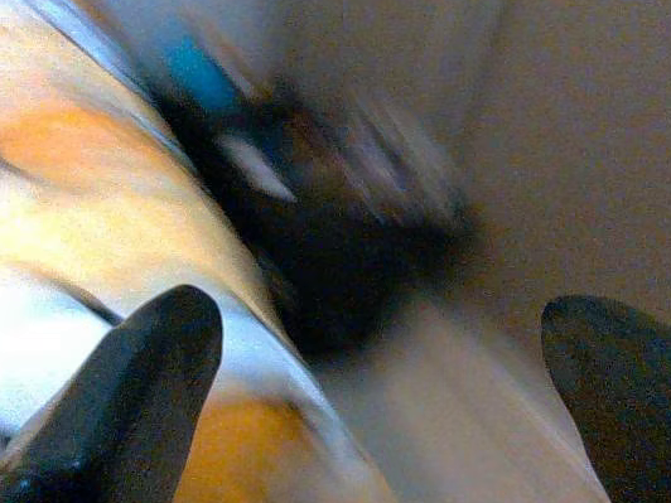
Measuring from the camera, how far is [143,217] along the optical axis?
253 millimetres

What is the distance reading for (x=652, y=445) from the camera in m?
0.070

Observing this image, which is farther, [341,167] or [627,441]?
[341,167]

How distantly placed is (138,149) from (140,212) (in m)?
0.063

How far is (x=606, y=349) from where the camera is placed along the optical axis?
0.264 ft

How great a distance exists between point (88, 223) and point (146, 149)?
0.287 feet

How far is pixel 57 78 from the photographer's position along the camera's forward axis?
324 mm

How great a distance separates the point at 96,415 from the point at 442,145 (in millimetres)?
945

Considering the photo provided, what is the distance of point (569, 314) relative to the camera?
3.69 inches

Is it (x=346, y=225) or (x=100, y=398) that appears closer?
(x=100, y=398)

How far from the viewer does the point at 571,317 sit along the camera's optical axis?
3.63 inches

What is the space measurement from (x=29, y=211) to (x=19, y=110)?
8.8 cm

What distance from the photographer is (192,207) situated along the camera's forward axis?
28.5 centimetres

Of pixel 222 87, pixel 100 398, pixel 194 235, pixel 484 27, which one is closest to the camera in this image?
pixel 100 398

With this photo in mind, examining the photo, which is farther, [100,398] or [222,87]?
[222,87]

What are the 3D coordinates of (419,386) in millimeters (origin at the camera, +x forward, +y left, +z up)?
(906, -151, -242)

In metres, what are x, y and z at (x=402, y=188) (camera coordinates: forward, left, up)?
(0.897, -0.119, 0.111)

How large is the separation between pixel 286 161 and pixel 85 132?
675 mm

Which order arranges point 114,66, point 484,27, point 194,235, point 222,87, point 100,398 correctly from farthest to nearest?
point 222,87 > point 484,27 > point 114,66 > point 194,235 > point 100,398

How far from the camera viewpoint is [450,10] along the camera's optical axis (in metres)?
0.872

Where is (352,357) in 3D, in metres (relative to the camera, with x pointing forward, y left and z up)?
(0.934, -0.032, -0.195)

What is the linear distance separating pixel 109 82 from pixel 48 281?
21.4 cm

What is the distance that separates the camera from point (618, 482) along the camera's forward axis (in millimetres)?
79
